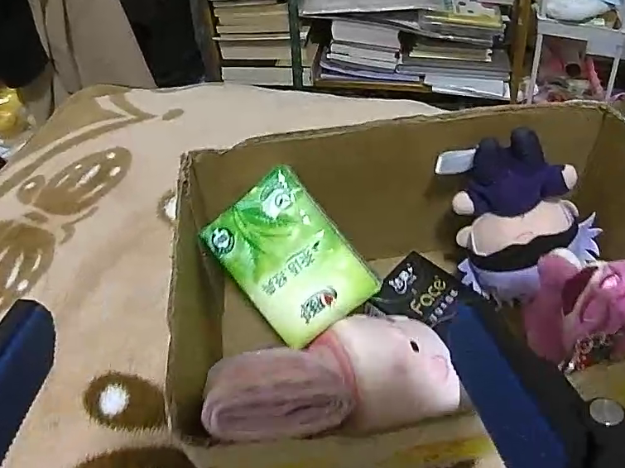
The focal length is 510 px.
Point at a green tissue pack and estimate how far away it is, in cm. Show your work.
Pixel: (290, 256)
Edges: (240, 198), (339, 320)
Span in pixels = √((339 − 240)² + (320 − 198)²) = 157 px
True span ≈ 7.2 cm
Distance from the camera = focal length × true span / span in pixels = 510 × 7.2 / 157 = 23.4 cm
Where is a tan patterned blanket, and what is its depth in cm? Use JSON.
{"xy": [62, 277], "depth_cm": 33.5}
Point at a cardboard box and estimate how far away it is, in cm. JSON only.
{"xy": [622, 205], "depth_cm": 23.7}
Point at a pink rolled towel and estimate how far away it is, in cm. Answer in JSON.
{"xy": [277, 397], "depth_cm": 13.5}
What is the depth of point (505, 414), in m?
0.076
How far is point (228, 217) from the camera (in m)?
0.239
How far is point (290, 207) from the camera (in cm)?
23.0
